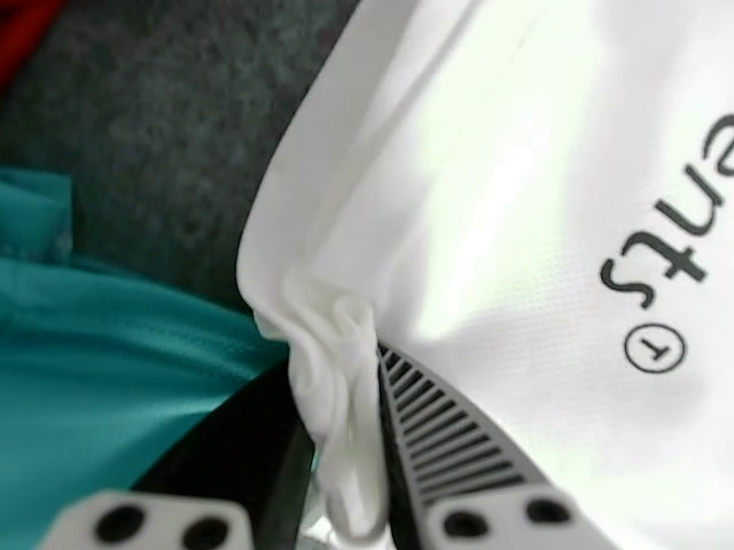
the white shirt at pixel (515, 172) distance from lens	13.5 cm
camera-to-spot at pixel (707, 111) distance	13.1 cm
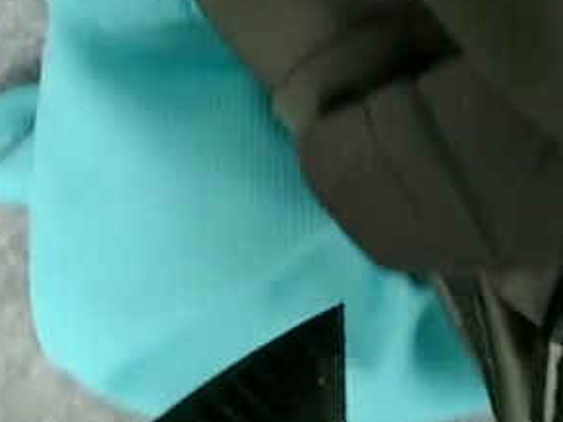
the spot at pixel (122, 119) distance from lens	13.6 cm
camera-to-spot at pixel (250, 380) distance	11.2 cm
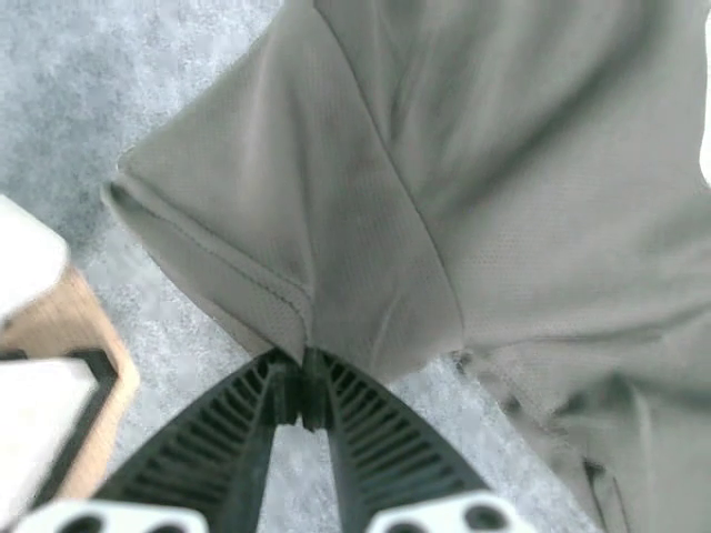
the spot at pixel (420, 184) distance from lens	17.0 cm
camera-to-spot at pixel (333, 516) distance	16.8 cm
